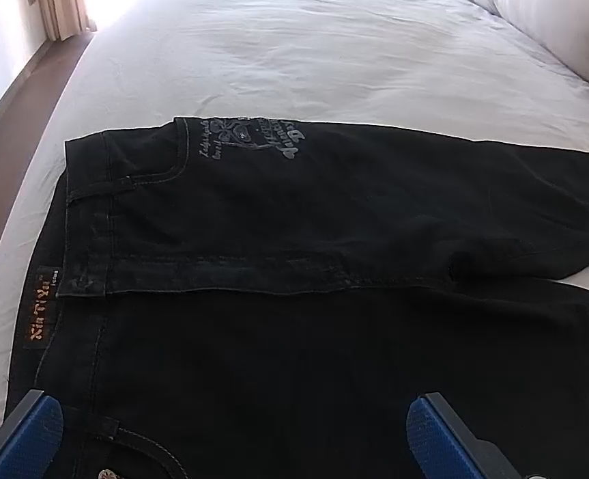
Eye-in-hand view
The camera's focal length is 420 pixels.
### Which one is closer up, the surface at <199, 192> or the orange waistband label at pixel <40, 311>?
the orange waistband label at pixel <40, 311>

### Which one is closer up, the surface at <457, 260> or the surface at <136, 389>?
the surface at <136, 389>

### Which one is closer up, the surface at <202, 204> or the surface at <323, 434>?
the surface at <323, 434>

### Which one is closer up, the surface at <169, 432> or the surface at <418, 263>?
the surface at <169, 432>

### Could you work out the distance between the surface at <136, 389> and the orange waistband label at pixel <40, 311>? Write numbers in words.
nine centimetres

